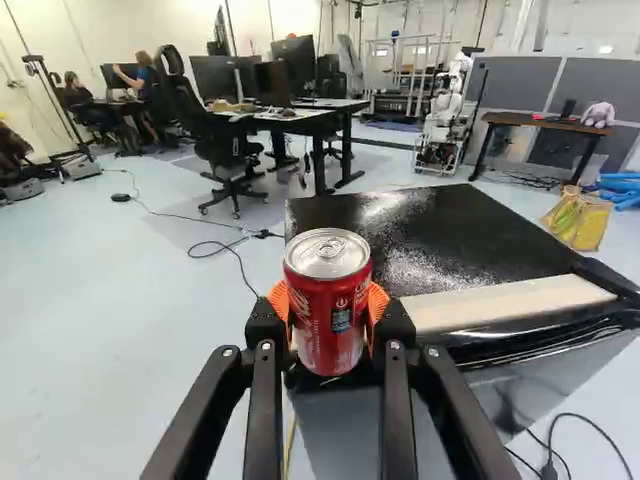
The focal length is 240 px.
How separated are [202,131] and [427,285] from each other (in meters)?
2.016

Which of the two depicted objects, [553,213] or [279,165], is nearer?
[553,213]

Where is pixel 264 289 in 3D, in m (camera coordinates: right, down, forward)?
(-0.389, 0.238, 1.423)

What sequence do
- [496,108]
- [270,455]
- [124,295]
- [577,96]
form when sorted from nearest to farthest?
1. [270,455]
2. [124,295]
3. [577,96]
4. [496,108]

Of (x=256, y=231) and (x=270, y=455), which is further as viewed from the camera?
(x=256, y=231)

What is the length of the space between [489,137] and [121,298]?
3.565 metres

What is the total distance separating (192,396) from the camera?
0.332 ft

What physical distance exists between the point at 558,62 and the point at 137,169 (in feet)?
16.935

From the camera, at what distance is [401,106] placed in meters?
5.599

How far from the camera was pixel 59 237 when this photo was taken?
1.948 metres

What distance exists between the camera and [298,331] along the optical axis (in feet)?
0.549

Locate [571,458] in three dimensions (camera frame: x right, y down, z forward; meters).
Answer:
(0.828, 0.717, 0.770)

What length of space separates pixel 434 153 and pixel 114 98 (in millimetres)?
5137

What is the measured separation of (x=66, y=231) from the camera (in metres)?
2.023

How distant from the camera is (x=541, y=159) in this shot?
2685mm

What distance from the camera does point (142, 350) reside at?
1112mm

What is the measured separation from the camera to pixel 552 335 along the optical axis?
28.7 cm
